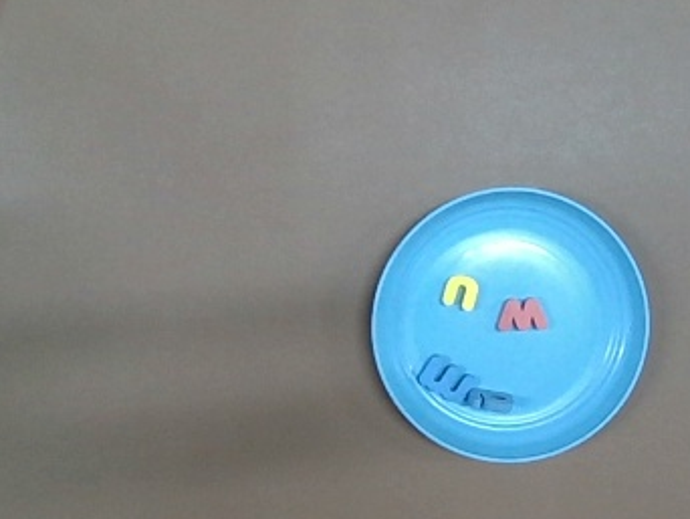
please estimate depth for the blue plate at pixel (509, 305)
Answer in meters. 0.572 meters
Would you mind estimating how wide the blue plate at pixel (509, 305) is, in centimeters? 19.7 centimeters
